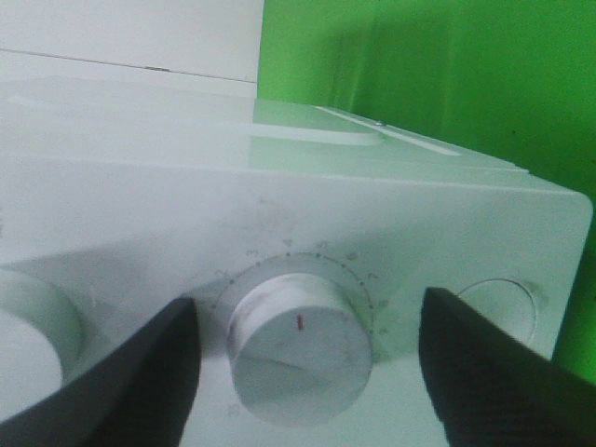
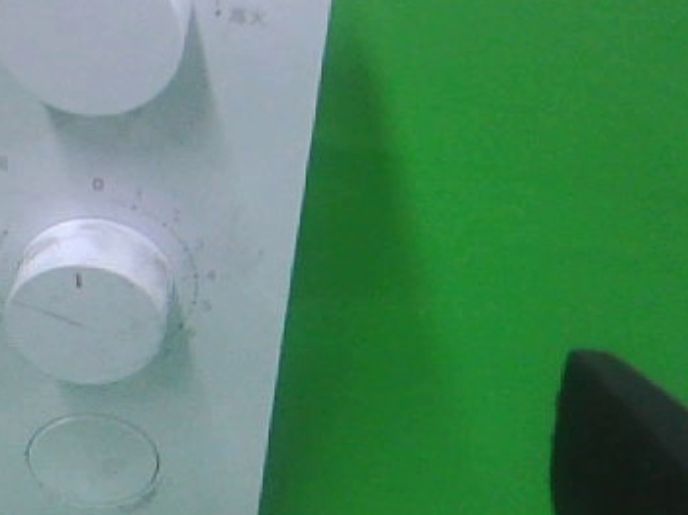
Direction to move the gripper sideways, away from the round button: right.
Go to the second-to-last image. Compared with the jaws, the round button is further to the right in the image.
